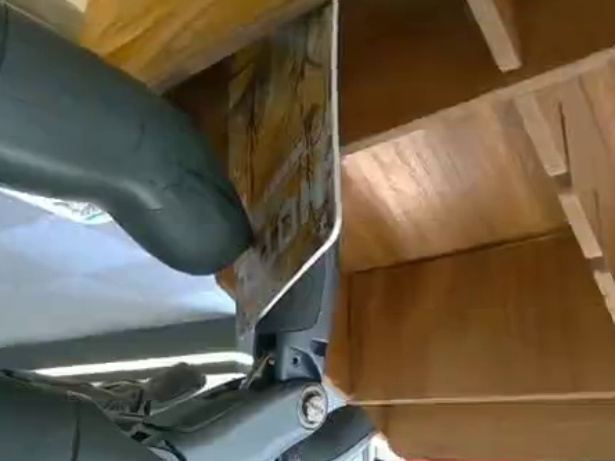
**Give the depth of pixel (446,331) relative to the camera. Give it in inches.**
roughly 8.6 inches

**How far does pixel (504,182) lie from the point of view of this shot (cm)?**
roughly 19.7 centimetres

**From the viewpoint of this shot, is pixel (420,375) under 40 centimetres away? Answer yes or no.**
yes

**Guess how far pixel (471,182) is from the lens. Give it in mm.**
roughly 200 millimetres

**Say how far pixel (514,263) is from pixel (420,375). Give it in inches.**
roughly 2.0 inches

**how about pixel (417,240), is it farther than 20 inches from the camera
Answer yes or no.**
no

